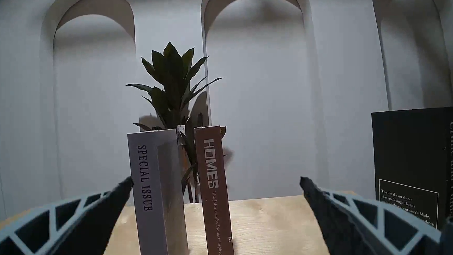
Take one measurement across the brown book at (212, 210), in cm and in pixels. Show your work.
Real size ≈ 4.0 cm
Opposite edges: (202, 212), (229, 209)
Size in the image = √((229 − 202)² + (212 − 209)²) = 27 px
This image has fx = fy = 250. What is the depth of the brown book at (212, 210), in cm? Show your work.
Distance from the camera = focal length × real size / size in the image = 250 × 4.0 / 27 = 37.0 cm
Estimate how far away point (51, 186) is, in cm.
184.2
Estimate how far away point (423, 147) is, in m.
0.397
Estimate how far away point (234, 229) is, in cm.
63.2
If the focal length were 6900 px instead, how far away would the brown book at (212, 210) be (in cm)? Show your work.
Distance from the camera = focal length × real size / size in the image = 6900 × 4.0 / 27 = 1022.2 cm
